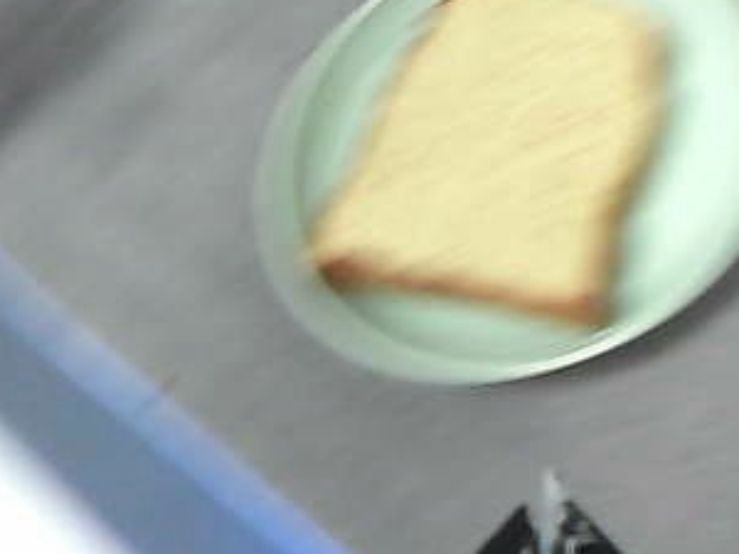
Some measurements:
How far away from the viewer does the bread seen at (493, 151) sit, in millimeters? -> 424
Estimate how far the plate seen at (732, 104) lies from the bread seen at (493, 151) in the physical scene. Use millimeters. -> 94
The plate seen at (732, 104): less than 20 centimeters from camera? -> No
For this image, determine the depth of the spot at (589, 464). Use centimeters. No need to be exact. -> 38
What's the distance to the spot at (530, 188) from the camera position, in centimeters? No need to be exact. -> 41
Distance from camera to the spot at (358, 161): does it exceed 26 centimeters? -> Yes
